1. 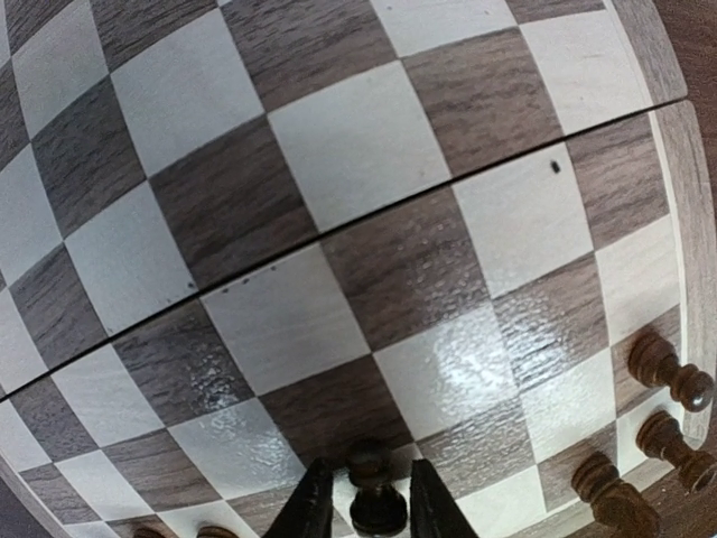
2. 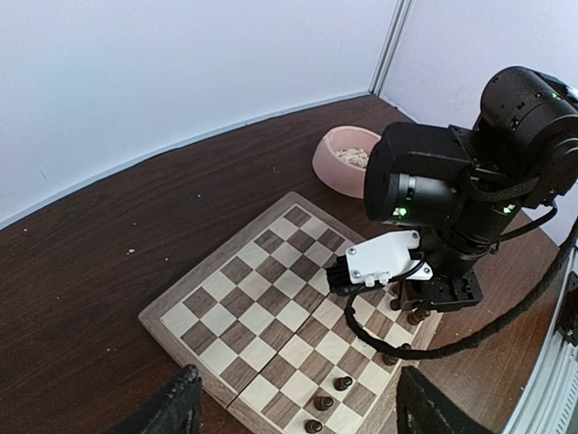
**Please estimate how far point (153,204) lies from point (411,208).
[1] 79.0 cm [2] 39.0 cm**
2

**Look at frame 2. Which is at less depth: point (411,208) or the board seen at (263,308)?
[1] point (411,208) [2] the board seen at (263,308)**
1

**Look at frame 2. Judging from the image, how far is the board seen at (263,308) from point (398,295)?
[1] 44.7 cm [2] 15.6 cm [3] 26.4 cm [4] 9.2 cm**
2

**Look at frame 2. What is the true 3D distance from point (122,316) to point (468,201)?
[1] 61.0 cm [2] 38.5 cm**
2

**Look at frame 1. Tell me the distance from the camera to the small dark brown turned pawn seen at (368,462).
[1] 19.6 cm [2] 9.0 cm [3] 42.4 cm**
2

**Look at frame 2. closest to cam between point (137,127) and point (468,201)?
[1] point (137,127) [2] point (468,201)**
2

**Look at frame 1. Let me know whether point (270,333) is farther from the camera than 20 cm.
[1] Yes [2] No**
2

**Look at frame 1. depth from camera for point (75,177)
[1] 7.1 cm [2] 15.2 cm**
1

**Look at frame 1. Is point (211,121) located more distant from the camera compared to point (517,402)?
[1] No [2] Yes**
1

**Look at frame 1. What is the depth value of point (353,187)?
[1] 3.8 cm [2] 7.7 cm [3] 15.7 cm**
2

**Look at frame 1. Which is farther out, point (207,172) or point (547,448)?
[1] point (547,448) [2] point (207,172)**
1

